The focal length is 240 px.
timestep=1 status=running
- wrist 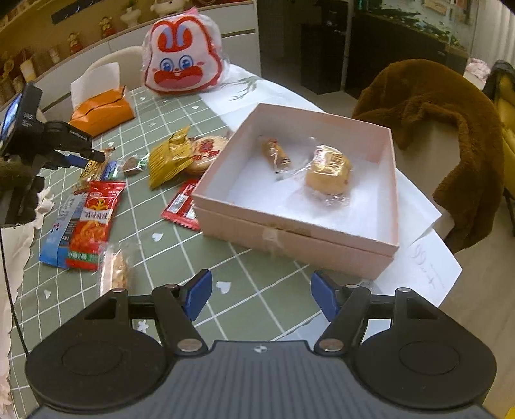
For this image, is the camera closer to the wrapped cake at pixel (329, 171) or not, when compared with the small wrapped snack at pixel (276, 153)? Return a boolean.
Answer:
True
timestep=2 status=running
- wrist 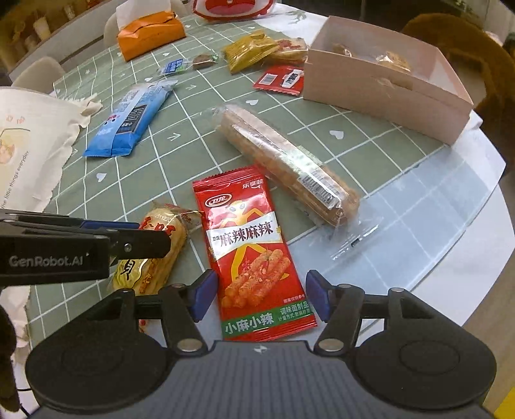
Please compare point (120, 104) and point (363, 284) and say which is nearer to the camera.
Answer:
Point (363, 284)
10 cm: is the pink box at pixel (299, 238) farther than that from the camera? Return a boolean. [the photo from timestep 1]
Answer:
True
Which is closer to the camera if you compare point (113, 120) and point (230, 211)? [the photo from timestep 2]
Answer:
Point (230, 211)
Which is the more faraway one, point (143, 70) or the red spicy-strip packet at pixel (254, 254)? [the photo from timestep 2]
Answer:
Point (143, 70)
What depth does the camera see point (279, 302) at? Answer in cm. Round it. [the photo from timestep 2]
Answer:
15 cm
